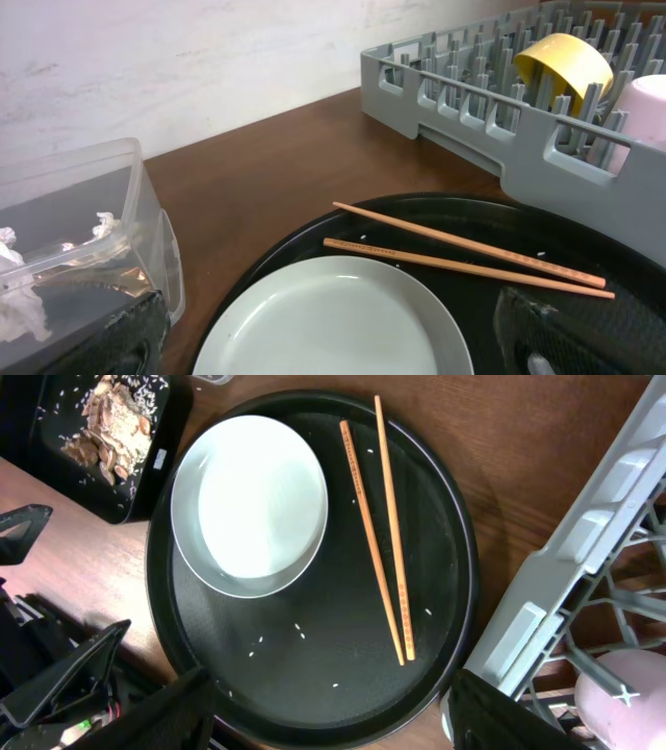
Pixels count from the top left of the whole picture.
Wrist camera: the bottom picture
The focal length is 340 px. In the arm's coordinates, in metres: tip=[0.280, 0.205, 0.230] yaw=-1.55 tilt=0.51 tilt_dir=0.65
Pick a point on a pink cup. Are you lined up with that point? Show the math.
Pink cup: at (637, 713)
Spot straight below the gripper: (409, 593)
Gap right in the picture ≈ 0.140 m
Gap up in the picture ≈ -0.056 m
Picture right, in the arm's axes = (cos(yaw), sin(yaw)) = (cos(-1.55), sin(-1.55)) = (0.021, -1.000)
Picture up, in the arm's axes = (-sin(yaw), cos(yaw)) = (1.000, 0.021)
Move = gap right × picture right + gap up × picture up = 0.140 × (0.021, -1.000) + (-0.056) × (1.000, 0.021) = (-0.053, -0.141) m
New position = tip + move = (0.280, 0.205) + (-0.053, -0.141) = (0.227, 0.064) m
Distance to move = √((-0.053)² + (-0.141)²) = 0.151 m
Lined up (within 0.02 m)? 0.151 ≥ 0.02, so no
